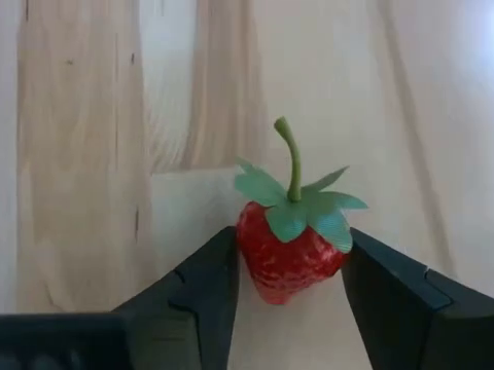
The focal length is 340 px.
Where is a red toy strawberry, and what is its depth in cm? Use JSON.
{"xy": [293, 239], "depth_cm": 8.9}
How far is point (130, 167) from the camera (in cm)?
11.9
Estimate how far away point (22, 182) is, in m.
0.114
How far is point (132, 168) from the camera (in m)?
0.119
